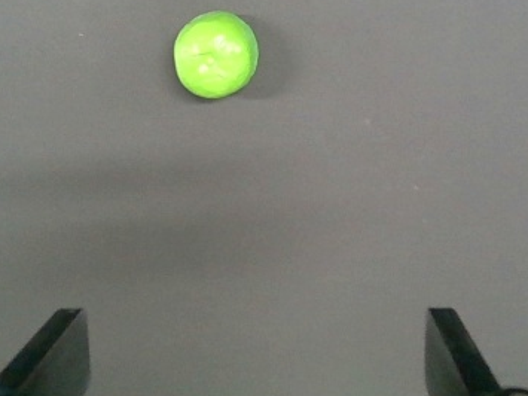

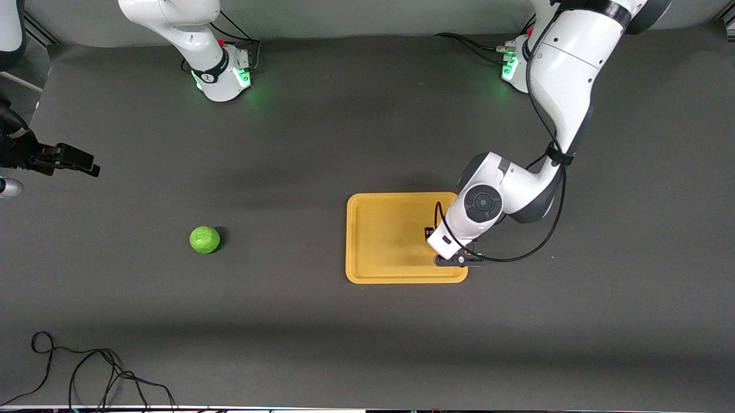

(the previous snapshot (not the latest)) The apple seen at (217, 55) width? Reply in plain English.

Around 0.073 m, I'd say.

